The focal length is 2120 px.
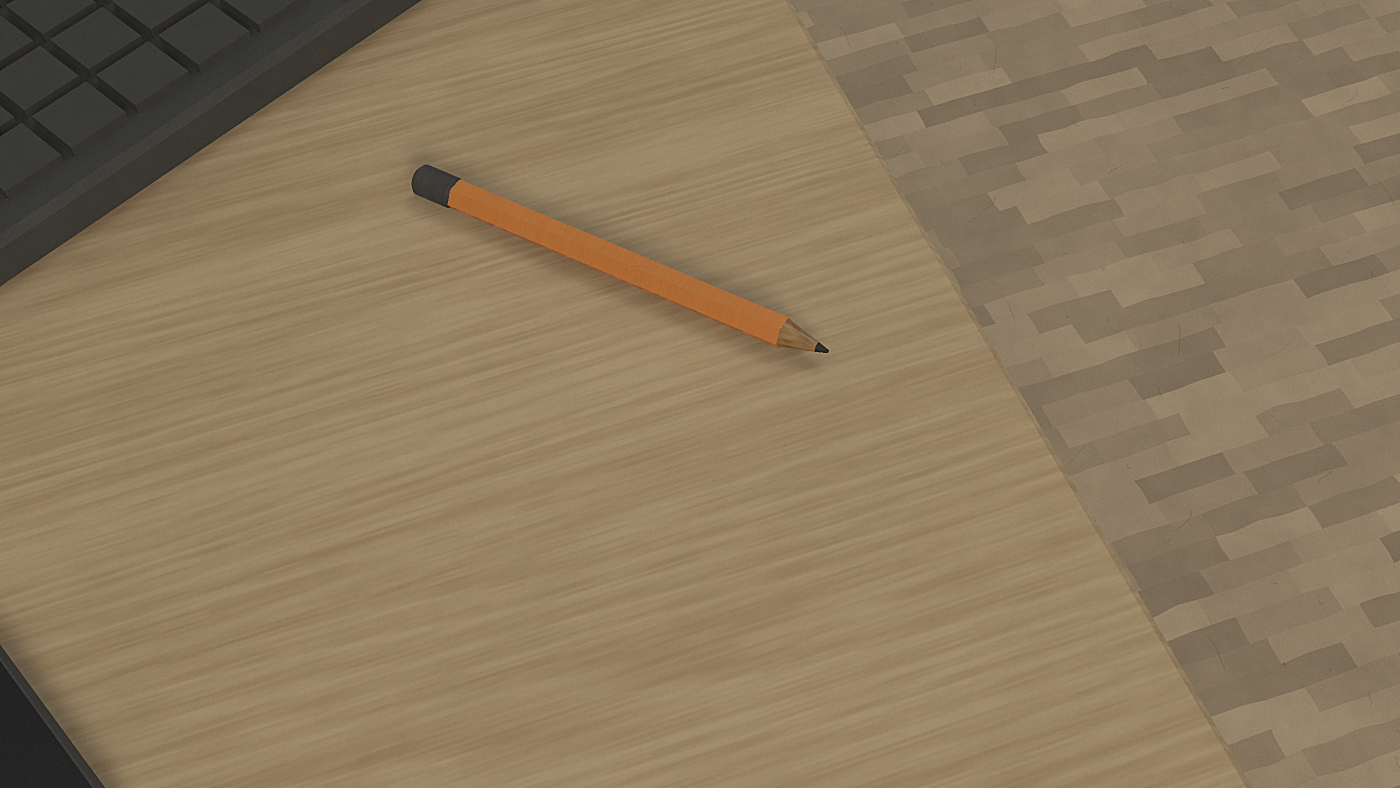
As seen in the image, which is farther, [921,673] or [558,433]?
[558,433]

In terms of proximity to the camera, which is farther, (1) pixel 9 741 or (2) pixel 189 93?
(2) pixel 189 93

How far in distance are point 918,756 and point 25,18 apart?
0.292 metres

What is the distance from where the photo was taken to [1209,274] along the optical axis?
128.0 cm

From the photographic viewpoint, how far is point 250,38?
52.6 cm

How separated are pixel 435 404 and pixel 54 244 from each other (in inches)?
4.14

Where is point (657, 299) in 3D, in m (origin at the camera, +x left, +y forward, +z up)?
(0.010, 0.488, 0.022)

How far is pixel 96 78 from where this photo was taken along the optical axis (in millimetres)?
520

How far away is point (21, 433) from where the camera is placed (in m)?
0.470

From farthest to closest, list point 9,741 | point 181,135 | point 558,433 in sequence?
point 181,135 → point 558,433 → point 9,741

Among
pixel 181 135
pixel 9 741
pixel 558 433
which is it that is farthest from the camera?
pixel 181 135

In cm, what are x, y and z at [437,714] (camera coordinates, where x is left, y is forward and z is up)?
(5.2, 42.3, -6.4)

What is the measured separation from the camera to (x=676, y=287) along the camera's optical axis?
48.1cm

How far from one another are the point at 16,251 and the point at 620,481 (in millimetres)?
155

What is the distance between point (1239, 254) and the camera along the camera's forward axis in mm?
1289

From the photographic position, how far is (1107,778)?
1.343 feet

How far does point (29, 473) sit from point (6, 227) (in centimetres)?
6.3

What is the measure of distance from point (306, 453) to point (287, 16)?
0.128 meters

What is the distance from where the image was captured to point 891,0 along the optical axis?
1.441 meters

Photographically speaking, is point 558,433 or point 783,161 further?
point 783,161

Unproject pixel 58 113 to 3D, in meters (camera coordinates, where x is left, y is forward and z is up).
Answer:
(0.154, 0.509, 0.067)

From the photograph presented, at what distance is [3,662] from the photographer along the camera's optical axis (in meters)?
0.424

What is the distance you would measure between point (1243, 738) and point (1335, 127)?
1.493 feet
